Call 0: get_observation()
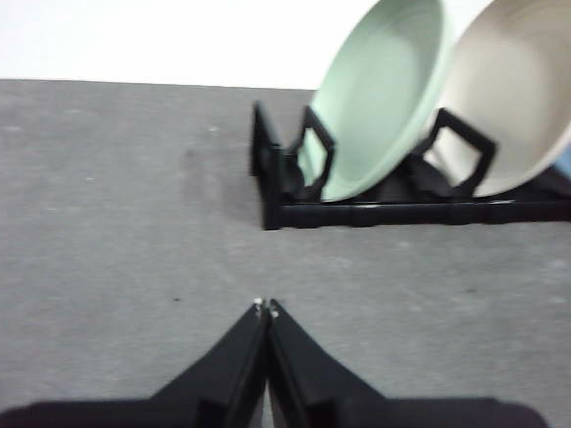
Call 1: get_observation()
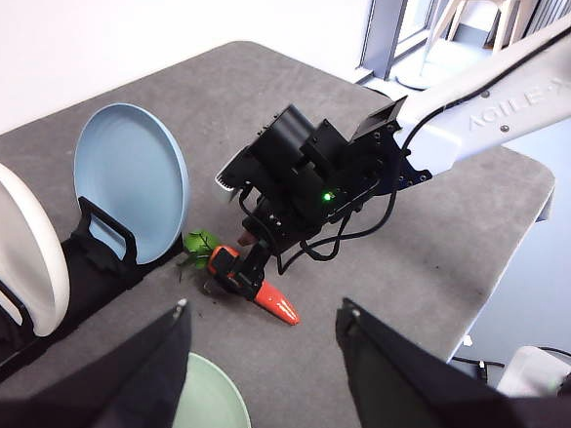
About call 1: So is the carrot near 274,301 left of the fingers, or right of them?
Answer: right
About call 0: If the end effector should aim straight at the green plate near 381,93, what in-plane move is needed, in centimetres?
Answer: 10.4 cm to the right; 4.3 cm up
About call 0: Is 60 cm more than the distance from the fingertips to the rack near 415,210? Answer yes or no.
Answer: yes
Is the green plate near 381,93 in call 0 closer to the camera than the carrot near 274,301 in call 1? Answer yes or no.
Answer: yes
